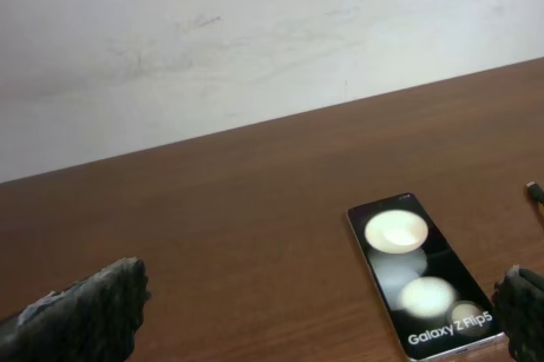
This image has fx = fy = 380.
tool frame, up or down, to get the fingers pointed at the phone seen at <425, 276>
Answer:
Down
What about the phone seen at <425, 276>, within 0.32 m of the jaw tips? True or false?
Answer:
True
